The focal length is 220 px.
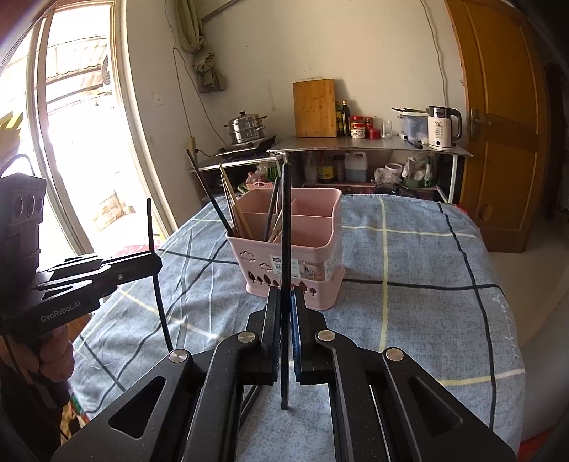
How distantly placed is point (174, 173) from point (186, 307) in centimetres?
131.4

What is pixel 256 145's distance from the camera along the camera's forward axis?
1.275 metres

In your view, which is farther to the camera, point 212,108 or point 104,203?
point 104,203

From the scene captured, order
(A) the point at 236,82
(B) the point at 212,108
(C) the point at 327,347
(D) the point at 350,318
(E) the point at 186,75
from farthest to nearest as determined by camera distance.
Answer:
1. (B) the point at 212,108
2. (A) the point at 236,82
3. (E) the point at 186,75
4. (D) the point at 350,318
5. (C) the point at 327,347

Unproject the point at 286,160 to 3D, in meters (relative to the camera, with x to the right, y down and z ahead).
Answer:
(0.019, -0.466, 1.242)

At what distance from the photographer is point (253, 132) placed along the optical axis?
4.423 ft

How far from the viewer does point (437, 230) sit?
0.384 meters

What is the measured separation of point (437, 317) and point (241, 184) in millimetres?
1446

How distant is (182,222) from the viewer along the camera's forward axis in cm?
149.6

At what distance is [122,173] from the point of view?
249.0 centimetres

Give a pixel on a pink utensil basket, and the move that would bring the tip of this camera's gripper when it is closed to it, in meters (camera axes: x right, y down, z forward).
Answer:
[320,249], offset (0.040, -0.025, 0.109)

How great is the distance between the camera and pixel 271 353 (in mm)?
73

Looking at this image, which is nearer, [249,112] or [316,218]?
[316,218]

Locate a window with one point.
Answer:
[81,142]

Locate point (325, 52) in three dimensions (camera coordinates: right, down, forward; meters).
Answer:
(0.296, -1.311, 1.101)

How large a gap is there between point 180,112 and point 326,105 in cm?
104.1

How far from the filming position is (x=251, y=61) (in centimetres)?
128.5

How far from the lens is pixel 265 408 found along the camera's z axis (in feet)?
0.616

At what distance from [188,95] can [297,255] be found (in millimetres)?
1675
